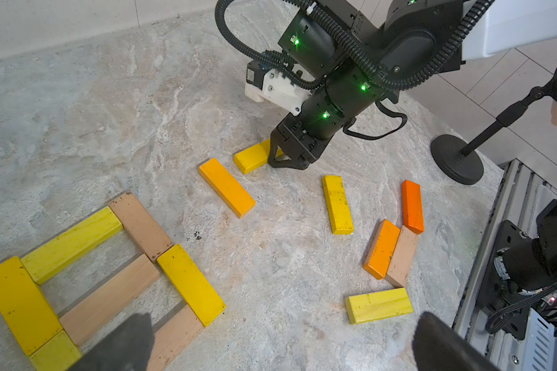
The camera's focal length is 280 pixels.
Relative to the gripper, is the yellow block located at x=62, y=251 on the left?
Yep.
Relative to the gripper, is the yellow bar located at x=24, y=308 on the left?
Yep.
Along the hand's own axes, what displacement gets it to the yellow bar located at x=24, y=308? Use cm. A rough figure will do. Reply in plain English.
Using the gripper's own axes, the move from the fingertips to the yellow bar located at x=24, y=308 is 24cm to the left, 14cm down and 11cm forward.
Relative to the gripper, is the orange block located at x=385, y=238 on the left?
Nope.
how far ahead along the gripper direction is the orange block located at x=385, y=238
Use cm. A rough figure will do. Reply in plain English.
The fingertips would draw even with the orange block located at x=385, y=238 after a forward move of 26cm.
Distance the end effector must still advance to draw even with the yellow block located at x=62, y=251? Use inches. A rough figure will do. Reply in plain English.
In the gripper's forward direction, the gap from the tips to the yellow block located at x=62, y=251 measures 6in.
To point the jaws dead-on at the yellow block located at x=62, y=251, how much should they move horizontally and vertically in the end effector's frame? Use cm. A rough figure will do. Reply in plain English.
In gripper coordinates, pointing the fingers straight at the yellow block located at x=62, y=251 calls for a shift of 23cm to the left and 12cm down.
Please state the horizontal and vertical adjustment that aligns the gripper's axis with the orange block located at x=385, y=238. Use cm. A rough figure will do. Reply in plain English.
To line the gripper up with the orange block located at x=385, y=238 in its own frame, it should move 15cm to the right and 19cm down.
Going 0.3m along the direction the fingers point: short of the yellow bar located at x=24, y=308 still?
Nope.
